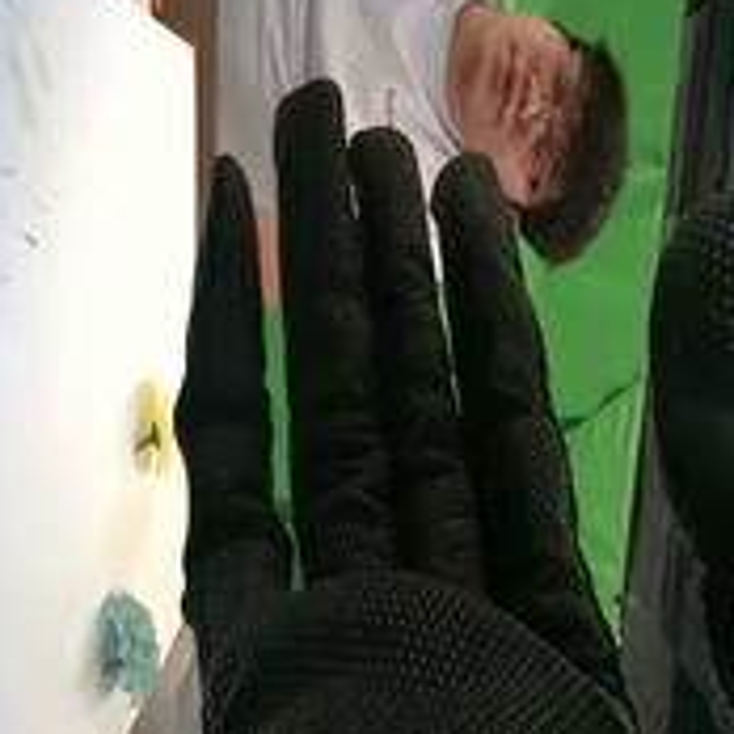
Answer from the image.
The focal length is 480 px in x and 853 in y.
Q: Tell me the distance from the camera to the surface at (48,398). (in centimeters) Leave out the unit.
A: 26.1
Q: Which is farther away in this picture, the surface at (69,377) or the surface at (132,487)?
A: surface at (132,487)
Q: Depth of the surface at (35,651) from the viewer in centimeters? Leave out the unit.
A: 26.3
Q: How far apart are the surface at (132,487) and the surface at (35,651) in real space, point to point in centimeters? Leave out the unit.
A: 9.7
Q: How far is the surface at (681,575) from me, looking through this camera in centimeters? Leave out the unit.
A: 220.6
